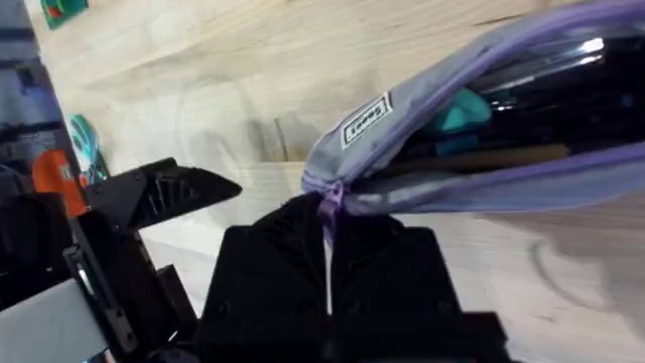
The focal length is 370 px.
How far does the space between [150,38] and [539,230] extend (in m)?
0.478

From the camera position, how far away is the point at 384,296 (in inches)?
4.46

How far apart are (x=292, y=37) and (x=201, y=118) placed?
0.179 metres

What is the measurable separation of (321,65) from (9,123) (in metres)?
2.414

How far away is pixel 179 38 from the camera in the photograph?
0.431 meters

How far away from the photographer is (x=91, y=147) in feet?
2.163

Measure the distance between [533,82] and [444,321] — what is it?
165mm

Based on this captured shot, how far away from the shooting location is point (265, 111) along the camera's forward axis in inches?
15.01

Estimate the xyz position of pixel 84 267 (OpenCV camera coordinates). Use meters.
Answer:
(-0.169, 0.064, 0.256)

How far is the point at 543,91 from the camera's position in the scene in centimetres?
20.9

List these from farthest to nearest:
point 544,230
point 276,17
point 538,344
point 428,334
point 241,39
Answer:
point 241,39 → point 276,17 → point 538,344 → point 544,230 → point 428,334

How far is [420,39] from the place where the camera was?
0.265m

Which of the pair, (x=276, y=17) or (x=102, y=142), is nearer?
(x=276, y=17)

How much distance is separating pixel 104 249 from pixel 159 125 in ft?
0.957

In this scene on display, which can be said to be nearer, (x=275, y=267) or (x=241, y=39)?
(x=275, y=267)

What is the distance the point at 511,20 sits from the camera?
227 mm

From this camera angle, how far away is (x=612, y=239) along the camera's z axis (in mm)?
230

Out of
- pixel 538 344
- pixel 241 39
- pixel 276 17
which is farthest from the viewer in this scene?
pixel 241 39

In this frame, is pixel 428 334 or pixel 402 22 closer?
pixel 428 334

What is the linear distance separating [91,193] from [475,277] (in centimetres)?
29.5

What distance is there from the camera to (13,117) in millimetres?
2018

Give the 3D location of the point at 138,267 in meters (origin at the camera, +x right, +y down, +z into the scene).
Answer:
(-0.147, 0.071, 0.287)

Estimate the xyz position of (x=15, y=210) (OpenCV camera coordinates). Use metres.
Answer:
(-0.244, 0.027, 0.288)
